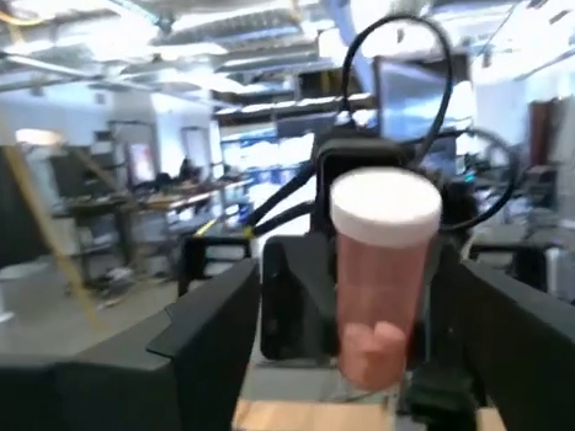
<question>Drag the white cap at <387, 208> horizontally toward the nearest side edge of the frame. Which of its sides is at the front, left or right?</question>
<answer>Right</answer>
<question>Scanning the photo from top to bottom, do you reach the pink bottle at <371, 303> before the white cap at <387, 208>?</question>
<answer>No</answer>
